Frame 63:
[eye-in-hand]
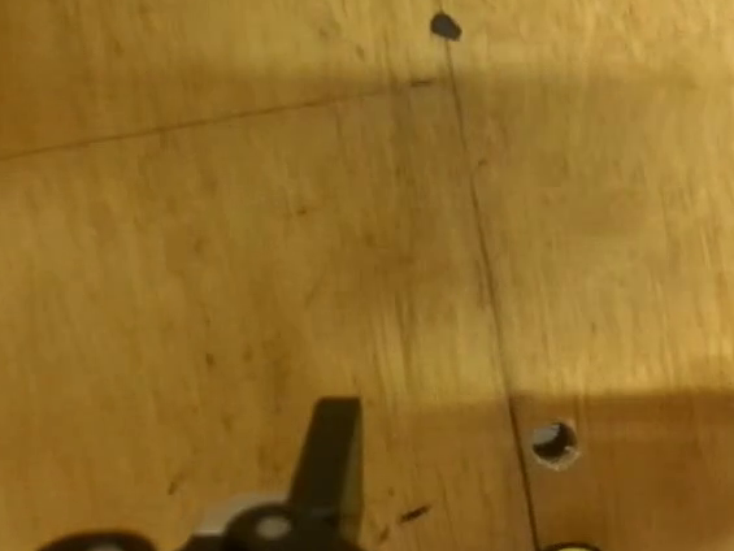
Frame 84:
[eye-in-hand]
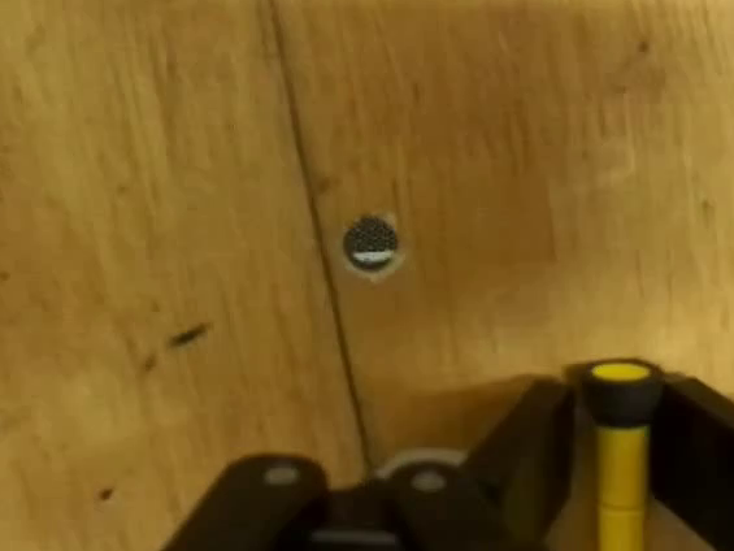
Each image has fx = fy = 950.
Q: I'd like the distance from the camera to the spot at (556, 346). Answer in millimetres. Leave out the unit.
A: 156
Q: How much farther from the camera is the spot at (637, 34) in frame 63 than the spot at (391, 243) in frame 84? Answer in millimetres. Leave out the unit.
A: 37
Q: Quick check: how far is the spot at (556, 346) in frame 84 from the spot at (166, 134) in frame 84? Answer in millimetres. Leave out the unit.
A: 71
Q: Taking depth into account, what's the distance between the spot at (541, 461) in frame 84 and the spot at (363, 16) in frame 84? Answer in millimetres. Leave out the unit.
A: 73
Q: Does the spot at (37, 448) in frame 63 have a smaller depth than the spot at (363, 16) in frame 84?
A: No.
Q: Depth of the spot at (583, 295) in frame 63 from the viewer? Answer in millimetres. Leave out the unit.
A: 194
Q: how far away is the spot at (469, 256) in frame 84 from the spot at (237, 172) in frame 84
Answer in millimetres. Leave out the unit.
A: 39
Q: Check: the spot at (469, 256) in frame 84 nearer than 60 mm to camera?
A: No.
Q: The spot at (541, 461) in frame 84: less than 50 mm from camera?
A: No.
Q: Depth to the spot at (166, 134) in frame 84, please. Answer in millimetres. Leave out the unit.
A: 152
